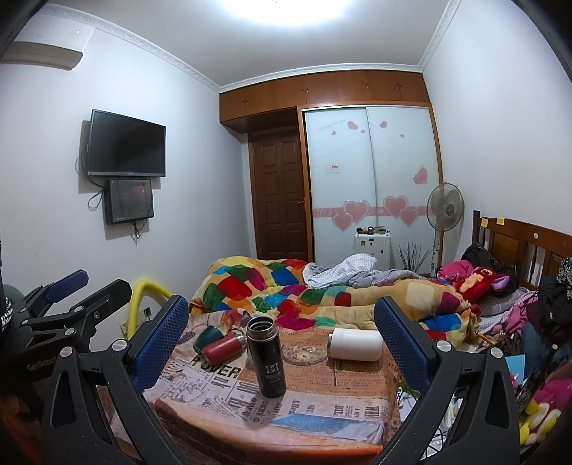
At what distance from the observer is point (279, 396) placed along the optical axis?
15.97 inches

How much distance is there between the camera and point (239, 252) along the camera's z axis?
301.7 centimetres

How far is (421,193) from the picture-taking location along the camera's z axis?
1.964 m

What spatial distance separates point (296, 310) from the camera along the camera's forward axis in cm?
93.1

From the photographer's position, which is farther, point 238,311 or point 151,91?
point 151,91

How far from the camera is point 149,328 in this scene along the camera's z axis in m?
0.087

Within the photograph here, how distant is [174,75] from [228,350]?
2291 millimetres

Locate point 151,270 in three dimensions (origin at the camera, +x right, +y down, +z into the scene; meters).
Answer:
(-0.987, 0.259, 1.489)

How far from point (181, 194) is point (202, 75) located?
1.430 metres

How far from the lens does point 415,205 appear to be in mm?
2010

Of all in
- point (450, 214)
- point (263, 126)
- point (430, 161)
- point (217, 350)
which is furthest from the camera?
point (263, 126)

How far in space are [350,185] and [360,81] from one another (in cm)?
123.8

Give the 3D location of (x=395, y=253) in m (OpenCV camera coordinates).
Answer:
(1.243, 0.176, 2.128)

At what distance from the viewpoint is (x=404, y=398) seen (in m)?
0.332

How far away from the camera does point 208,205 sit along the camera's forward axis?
2305 millimetres

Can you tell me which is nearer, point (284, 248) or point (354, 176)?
point (354, 176)

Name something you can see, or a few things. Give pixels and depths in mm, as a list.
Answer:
- flask [267, 358]: 377 mm

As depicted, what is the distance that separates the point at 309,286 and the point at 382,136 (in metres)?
1.821
